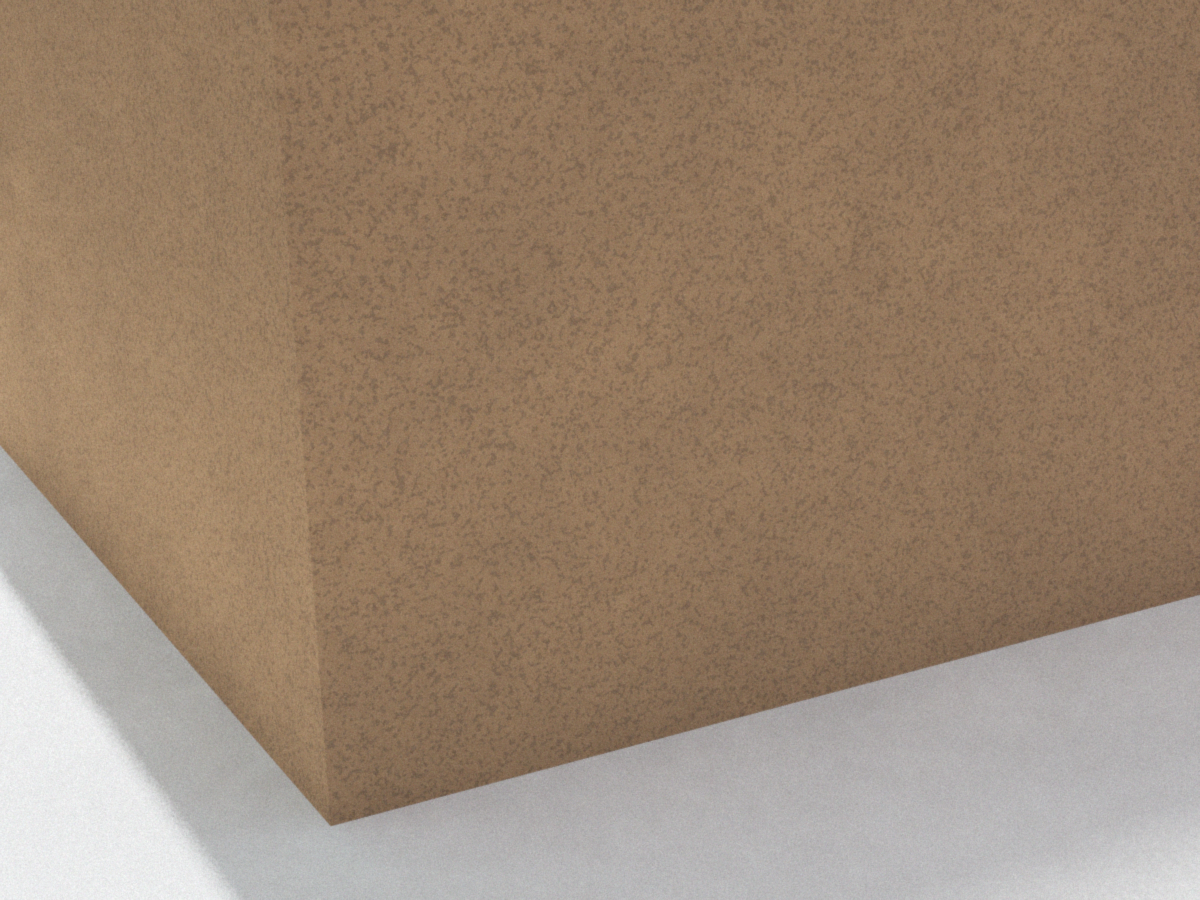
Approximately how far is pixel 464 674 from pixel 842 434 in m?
0.132

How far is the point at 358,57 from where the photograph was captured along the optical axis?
0.502 m

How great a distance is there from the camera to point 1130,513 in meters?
0.667

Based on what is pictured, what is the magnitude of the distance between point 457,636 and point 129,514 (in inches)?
7.25

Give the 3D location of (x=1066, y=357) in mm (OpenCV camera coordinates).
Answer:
(143, -28, 636)

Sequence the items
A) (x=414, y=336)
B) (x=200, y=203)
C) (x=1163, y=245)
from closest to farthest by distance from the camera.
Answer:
(x=414, y=336)
(x=200, y=203)
(x=1163, y=245)

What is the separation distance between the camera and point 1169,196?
2.095 ft

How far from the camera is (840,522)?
0.612 meters

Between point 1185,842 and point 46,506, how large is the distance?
460 mm

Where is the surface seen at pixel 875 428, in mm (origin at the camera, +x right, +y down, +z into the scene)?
(81, -6, 608)

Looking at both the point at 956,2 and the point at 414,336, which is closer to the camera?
the point at 414,336

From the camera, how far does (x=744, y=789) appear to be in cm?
57.1

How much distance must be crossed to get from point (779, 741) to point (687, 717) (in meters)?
0.028

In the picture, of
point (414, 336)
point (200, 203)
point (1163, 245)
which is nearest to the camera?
point (414, 336)

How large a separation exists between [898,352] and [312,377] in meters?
0.181

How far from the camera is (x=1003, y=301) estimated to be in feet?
2.029

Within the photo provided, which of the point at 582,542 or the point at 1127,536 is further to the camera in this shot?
the point at 1127,536

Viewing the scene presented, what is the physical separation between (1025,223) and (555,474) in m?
0.165

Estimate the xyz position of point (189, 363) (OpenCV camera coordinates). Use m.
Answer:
(-0.119, -0.025, 0.601)

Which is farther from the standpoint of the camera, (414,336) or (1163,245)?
(1163,245)

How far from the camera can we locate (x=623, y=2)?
0.532m

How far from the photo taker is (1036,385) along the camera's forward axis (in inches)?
24.94

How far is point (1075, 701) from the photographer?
24.33 inches
